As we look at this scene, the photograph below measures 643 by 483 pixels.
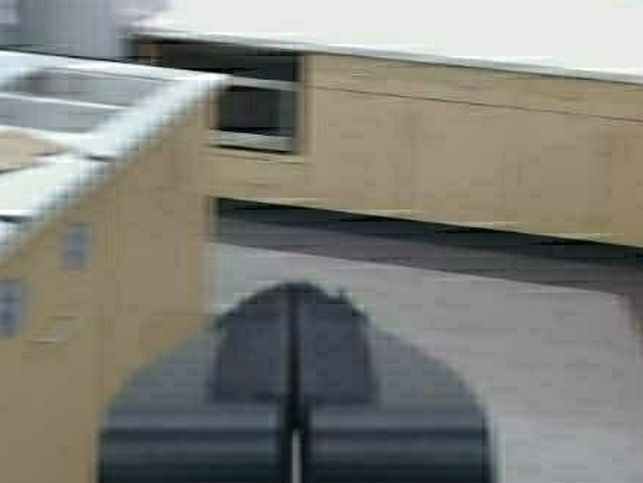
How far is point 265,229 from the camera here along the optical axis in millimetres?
3962

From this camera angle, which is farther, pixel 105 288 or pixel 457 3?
pixel 457 3

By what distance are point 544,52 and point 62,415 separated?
266.5 centimetres

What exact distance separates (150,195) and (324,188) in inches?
74.15

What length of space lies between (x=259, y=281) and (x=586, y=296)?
1.175 metres

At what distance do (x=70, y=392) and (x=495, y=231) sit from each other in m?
2.689

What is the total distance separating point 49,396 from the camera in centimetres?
162.8

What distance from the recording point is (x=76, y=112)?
2089mm

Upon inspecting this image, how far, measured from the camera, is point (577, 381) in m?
2.874

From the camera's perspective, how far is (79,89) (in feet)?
8.112

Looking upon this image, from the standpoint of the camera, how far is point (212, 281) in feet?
11.155

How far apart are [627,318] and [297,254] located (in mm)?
1212

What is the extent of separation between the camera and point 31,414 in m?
1.554

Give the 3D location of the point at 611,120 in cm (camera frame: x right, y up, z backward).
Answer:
(108.1, 45.3, -368.6)

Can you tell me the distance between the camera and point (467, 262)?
3.769 meters

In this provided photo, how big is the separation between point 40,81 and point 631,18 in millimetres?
2362

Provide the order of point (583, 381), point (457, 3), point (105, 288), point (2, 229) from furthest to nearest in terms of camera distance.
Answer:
1. point (457, 3)
2. point (583, 381)
3. point (105, 288)
4. point (2, 229)

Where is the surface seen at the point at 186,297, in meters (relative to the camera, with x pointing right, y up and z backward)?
(-0.352, -0.147, -2.553)

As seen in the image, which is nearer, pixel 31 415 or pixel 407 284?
pixel 31 415

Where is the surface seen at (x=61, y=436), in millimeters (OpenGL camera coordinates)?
(-458, -344, -1706)

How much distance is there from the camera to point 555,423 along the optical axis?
2636 millimetres

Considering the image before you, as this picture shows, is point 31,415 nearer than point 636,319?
Yes

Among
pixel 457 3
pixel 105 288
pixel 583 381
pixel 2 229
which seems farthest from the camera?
pixel 457 3
